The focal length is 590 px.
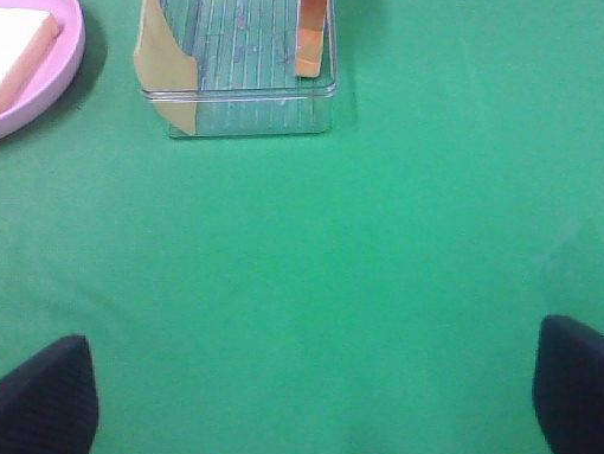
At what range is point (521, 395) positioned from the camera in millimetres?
328

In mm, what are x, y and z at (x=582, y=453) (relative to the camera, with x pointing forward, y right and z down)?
(105, 49, 39)

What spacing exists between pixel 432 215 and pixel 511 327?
3.45 inches

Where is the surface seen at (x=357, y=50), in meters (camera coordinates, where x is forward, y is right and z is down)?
(0.482, 0.045, -0.145)

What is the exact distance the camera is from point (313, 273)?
0.373m

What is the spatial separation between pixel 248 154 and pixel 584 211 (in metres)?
0.231

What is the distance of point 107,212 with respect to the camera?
404 millimetres

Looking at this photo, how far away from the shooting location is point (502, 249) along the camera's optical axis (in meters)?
0.377

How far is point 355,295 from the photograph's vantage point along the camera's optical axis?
0.363m

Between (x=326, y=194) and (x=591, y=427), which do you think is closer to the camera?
(x=591, y=427)

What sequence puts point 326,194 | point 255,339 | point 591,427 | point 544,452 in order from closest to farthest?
1. point 591,427
2. point 544,452
3. point 255,339
4. point 326,194

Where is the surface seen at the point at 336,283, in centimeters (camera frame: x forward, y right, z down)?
(36.8, 2.2, 3.5)

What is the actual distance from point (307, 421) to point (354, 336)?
5.6 cm

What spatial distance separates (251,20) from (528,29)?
0.761 feet

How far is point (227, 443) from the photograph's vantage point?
0.321m

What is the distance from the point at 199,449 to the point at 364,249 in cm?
15.3

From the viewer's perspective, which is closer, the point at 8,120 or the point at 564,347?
the point at 564,347

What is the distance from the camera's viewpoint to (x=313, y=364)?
0.342 metres

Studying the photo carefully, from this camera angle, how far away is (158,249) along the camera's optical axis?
0.387 metres

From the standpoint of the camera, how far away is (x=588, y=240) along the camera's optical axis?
1.242 ft

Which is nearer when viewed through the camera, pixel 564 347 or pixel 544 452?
pixel 564 347

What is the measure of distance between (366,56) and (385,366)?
259 mm

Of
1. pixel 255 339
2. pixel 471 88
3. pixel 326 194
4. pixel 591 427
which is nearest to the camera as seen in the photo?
pixel 591 427
